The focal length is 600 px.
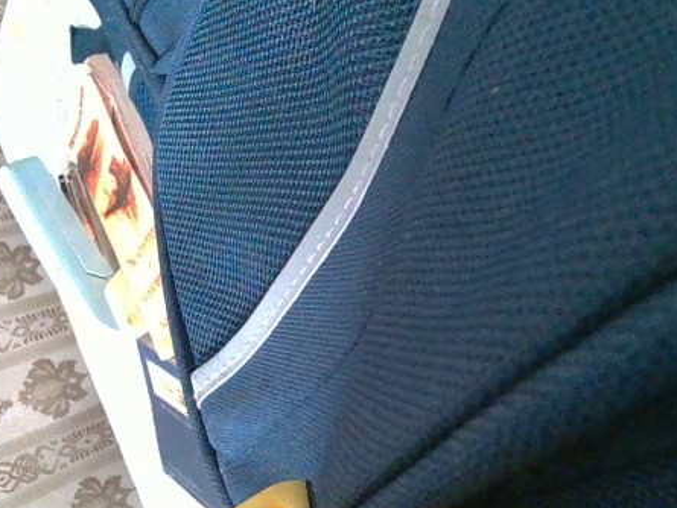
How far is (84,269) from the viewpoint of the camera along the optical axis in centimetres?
40.9

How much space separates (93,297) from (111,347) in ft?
0.461

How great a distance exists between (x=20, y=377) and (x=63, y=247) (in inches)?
11.75

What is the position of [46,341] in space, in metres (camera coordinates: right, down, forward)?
(-0.329, 0.098, 0.653)

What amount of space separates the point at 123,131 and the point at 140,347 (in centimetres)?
18.1

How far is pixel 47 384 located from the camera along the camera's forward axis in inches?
25.19

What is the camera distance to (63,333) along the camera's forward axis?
26.26 inches

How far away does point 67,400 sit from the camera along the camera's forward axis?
64.7 centimetres

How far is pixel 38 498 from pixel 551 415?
68.6 cm

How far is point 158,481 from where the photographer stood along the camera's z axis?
0.530m

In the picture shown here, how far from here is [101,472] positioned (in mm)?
644

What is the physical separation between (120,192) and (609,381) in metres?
0.373

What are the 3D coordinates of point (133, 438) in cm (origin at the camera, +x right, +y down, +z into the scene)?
(-19.6, 17.6, 55.0)

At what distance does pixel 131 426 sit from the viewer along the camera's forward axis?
54.2 cm

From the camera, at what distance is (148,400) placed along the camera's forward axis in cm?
49.8

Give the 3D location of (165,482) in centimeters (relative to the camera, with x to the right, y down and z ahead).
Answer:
(-15.8, 20.8, 52.2)

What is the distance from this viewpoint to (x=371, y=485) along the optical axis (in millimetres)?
65

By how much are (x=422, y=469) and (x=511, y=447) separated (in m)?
0.011
